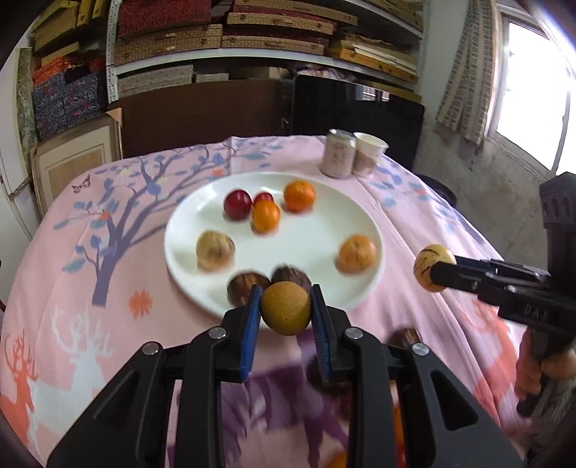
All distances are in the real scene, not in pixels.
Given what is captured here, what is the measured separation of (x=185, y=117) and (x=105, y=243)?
0.884m

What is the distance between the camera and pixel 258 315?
4.19 inches

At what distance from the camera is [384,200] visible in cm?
37.9

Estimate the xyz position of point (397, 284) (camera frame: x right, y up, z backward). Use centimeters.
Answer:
(13.9, -5.8, -24.4)

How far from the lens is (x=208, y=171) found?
1.309 ft

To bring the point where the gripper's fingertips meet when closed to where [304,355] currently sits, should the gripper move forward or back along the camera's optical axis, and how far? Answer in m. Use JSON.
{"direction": "forward", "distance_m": 0.047}

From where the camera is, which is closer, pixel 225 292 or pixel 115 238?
pixel 225 292

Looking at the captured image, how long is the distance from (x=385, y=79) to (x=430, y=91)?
0.387 m

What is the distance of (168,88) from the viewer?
75.8cm

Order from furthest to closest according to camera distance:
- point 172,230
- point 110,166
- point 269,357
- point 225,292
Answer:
point 110,166, point 172,230, point 225,292, point 269,357

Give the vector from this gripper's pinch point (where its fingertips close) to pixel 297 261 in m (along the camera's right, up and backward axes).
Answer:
(0.015, 0.007, -0.123)

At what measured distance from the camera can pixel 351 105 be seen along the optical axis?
3.303ft

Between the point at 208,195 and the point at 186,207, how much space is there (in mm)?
42

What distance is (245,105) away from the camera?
0.939 meters

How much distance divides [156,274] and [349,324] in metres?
0.219

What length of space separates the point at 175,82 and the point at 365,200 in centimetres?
104.9

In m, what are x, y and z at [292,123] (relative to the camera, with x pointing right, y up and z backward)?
(0.040, 0.568, -1.004)

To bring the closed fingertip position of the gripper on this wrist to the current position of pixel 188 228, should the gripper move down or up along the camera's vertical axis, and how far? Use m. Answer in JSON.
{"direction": "up", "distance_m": 0.046}

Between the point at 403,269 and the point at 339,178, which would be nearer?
the point at 403,269

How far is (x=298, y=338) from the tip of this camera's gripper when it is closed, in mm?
83

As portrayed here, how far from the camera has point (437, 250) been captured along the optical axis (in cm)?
15.0

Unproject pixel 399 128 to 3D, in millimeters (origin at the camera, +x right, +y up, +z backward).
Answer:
(745, 707, -1170)

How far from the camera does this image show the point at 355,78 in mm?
1099

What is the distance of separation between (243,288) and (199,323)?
0.057m

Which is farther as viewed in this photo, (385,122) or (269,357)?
(385,122)

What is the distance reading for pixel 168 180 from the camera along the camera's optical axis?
1.204 ft

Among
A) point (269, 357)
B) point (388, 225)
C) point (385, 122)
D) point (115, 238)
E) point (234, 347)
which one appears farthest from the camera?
point (385, 122)
